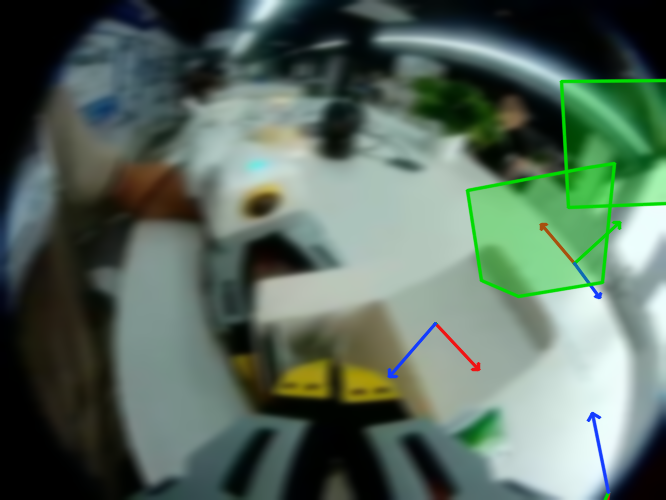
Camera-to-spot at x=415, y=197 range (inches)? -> 16
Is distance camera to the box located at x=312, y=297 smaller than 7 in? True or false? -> True
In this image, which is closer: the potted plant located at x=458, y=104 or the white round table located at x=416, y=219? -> white round table
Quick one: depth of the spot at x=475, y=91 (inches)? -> 17
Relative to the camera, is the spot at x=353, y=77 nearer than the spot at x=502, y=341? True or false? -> False
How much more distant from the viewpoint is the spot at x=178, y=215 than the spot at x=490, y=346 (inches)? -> 6
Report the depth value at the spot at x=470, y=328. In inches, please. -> 4
